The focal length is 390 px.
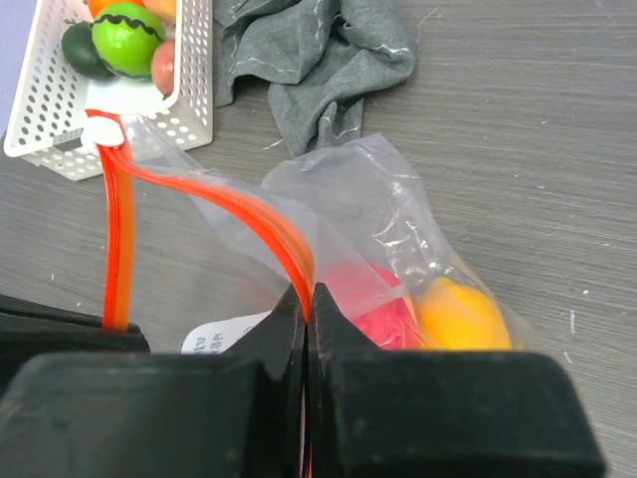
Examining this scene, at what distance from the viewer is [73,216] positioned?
458 millimetres

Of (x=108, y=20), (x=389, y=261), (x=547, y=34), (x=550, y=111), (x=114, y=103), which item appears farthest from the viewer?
(x=114, y=103)

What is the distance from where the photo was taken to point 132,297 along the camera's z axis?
1.297 ft

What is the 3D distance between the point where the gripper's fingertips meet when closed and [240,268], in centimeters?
23.4

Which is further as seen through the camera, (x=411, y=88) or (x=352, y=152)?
(x=411, y=88)

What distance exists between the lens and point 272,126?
16.59 inches

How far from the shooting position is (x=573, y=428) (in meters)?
0.031

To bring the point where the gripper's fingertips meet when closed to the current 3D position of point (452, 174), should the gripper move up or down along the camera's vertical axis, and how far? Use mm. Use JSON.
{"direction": "up", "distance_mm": 79}

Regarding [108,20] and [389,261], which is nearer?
[389,261]

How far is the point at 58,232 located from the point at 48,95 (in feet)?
0.546

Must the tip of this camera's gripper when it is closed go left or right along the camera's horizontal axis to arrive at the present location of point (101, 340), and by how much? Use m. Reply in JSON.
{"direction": "left", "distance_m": 0.091}

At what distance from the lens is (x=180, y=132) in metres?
0.408

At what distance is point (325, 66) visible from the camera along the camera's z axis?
1.354 feet

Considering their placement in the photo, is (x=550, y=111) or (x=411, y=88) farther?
(x=411, y=88)

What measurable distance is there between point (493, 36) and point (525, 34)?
0.028 meters

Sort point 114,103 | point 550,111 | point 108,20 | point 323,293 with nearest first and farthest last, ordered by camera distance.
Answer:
point 323,293
point 550,111
point 108,20
point 114,103

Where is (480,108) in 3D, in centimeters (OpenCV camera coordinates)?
(15.6, -12.6, 36.1)

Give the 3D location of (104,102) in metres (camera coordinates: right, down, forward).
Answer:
(-0.276, -0.187, 0.511)

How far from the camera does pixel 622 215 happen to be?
0.977 feet

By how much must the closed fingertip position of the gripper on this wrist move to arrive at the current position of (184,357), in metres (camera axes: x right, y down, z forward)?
(-0.009, -0.008, -0.114)

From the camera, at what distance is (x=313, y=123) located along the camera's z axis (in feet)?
1.166

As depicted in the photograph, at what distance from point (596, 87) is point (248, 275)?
35.2 cm

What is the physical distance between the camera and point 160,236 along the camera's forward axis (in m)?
0.412

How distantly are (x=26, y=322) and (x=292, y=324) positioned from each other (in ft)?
0.374

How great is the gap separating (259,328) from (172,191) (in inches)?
14.48

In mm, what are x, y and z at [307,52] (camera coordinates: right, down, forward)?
(-6, -189, 385)

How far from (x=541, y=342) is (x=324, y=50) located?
0.337m
